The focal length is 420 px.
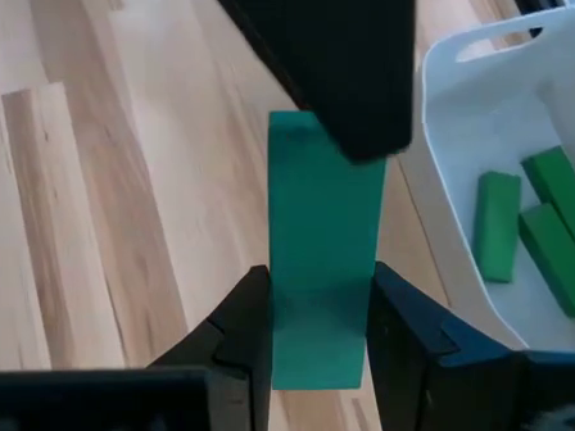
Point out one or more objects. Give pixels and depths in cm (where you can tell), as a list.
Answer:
- green block [324, 236]: 9.0 cm
- white tray [458, 57]

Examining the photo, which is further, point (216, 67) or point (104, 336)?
point (216, 67)

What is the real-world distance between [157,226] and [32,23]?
0.183m

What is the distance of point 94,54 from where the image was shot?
0.301m

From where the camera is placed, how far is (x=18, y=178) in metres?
0.277

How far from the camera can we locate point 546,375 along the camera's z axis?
38 millimetres

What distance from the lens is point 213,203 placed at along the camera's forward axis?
28.7cm

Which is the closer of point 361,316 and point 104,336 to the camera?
point 361,316

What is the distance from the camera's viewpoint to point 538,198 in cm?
30.2

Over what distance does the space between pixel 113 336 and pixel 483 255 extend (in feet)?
0.816

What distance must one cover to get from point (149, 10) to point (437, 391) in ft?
1.103

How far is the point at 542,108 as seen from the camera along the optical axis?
32.1cm

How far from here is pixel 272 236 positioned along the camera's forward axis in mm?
90

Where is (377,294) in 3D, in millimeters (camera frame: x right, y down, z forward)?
(19, 17, 90)

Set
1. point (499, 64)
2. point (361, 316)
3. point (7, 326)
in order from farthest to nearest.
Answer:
point (499, 64)
point (7, 326)
point (361, 316)

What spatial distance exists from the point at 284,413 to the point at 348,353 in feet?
0.611

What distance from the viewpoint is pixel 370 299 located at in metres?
0.085

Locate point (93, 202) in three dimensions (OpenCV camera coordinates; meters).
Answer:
(-0.133, -0.009, 0.279)
